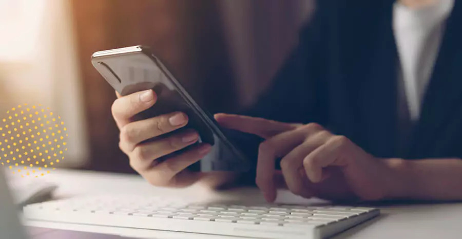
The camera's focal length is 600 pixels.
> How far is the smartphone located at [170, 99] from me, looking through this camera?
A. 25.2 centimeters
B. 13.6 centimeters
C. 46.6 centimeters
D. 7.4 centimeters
C. 46.6 centimeters
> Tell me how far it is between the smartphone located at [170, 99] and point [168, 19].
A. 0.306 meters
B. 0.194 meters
B. 0.194 meters
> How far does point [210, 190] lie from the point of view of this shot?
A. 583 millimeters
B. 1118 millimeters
A. 583 millimeters
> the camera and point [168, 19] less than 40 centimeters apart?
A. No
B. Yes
A. No
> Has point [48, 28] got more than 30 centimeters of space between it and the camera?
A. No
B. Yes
B. Yes
